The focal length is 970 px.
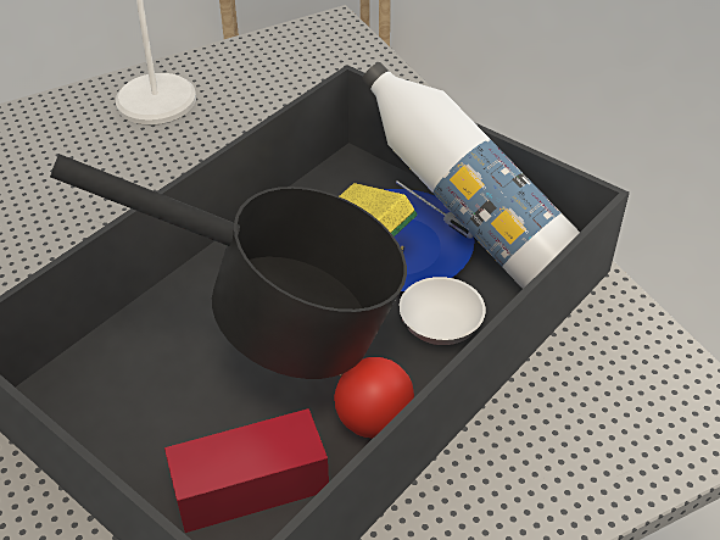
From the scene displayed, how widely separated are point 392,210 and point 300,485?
321mm

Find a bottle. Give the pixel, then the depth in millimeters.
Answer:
[470,174], 1061 millimeters

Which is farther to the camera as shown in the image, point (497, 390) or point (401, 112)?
point (401, 112)

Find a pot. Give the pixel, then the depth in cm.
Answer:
(294, 256), 101.5 cm

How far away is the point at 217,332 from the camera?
3.510 feet

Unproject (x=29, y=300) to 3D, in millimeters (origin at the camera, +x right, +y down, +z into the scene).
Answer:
(-337, 31, 974)

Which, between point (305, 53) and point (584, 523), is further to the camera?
point (305, 53)

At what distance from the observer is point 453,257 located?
44.68 inches

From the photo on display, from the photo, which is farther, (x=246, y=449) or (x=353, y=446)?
(x=353, y=446)

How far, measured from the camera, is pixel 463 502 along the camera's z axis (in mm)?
920

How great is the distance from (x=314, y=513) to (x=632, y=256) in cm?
149.1

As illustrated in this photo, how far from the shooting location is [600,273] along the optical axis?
3.643 ft

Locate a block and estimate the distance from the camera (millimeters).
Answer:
[247,469], 877 millimeters

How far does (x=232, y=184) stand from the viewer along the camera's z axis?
115.1cm

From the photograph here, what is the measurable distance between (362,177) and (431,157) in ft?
0.66

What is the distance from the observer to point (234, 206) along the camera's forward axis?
46.25 inches

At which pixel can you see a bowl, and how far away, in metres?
(441, 310), 1.087 metres

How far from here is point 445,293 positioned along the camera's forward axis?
109.1 centimetres

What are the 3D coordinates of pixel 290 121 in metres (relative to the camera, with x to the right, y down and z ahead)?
(-0.085, -0.183, 1.185)

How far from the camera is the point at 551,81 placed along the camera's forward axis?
2596mm

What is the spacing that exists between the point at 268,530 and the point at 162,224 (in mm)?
375
